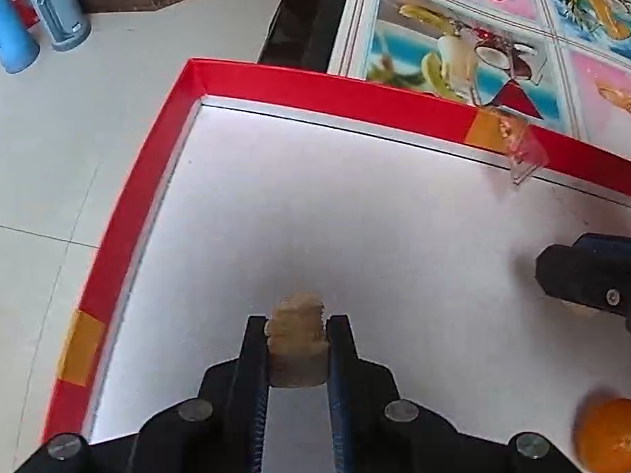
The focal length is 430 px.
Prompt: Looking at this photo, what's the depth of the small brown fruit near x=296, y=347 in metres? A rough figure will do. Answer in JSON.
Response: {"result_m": 0.10}

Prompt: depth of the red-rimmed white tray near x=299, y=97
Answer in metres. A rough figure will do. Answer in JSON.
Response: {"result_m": 0.18}

